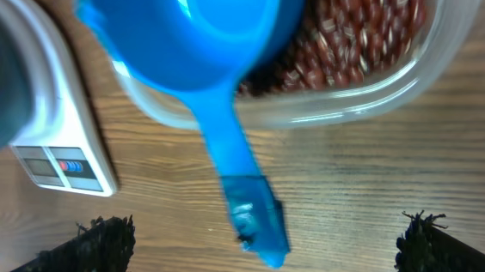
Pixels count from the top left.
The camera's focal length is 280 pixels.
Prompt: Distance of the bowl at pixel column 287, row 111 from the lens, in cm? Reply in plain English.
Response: It's roughly 12.3 cm from the lens.

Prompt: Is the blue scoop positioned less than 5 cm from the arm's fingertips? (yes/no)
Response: No.

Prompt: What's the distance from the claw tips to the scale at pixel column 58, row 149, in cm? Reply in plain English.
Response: 30.7 cm.

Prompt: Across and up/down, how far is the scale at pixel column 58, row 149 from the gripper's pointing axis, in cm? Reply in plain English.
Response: It's 23.0 cm to the left and 7.0 cm down.

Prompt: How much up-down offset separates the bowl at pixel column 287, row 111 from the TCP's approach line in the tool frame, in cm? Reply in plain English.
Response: Just 2.8 cm up.

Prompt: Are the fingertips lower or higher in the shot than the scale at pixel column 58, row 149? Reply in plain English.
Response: In the shot, the fingertips appear lower than the scale at pixel column 58, row 149.

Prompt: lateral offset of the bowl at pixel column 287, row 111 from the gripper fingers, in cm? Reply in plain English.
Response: Around 0.7 cm to the right.

